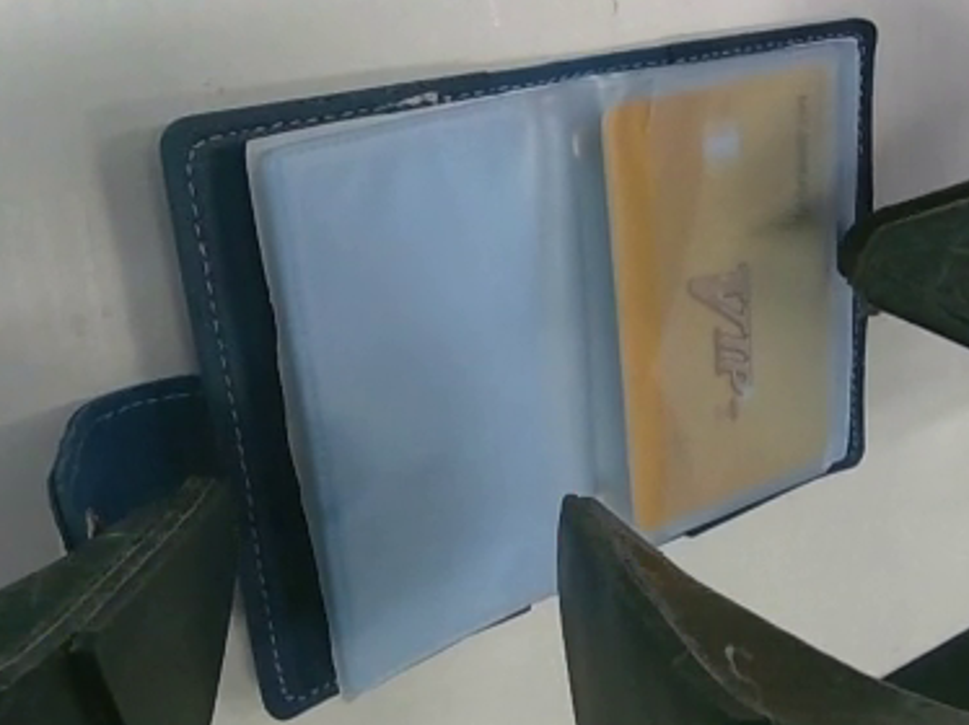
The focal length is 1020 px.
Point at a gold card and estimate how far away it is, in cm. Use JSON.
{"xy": [718, 172], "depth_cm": 19.4}
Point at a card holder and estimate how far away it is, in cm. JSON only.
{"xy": [519, 301], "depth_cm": 17.9}
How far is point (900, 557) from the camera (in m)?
0.275
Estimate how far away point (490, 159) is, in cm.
16.9
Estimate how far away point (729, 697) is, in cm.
7.4
